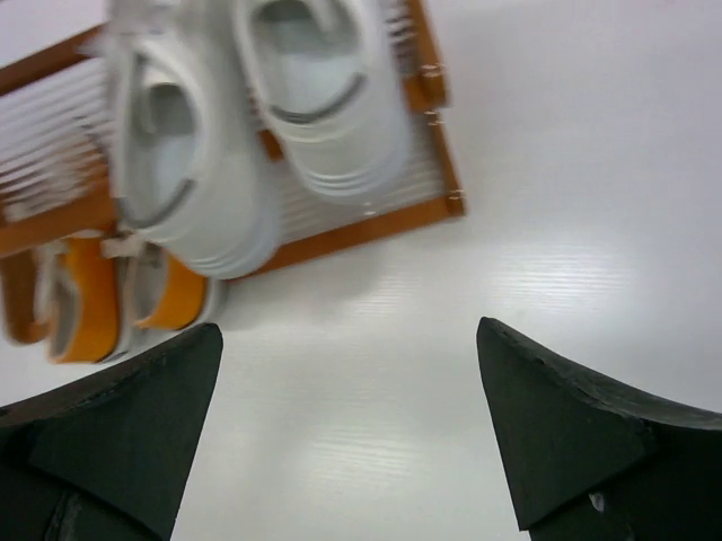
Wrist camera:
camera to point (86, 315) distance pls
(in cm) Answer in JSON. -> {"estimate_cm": 38.9}
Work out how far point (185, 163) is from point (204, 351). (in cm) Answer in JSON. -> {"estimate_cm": 12.6}
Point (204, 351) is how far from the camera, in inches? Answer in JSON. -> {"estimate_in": 5.2}
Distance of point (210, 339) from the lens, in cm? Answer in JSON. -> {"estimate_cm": 13.9}
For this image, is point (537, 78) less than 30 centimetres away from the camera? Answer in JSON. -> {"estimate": false}
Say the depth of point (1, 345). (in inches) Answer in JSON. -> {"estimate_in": 20.1}
